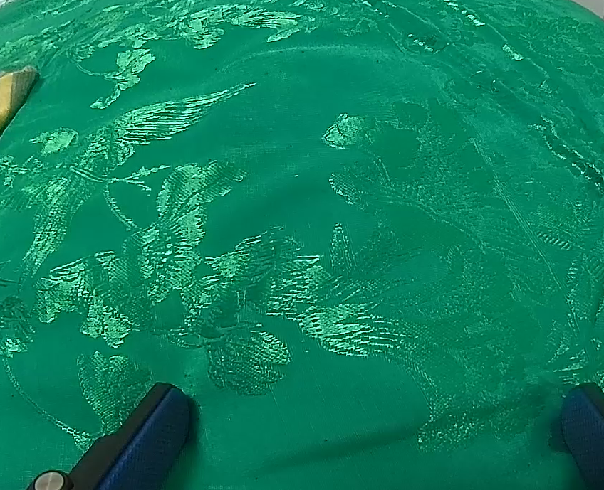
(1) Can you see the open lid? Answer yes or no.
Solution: No
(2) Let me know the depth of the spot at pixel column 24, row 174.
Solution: 160 mm
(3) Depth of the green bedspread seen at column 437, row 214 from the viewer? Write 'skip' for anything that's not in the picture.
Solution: 118 mm
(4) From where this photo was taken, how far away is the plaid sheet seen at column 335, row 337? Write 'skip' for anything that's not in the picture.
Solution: skip
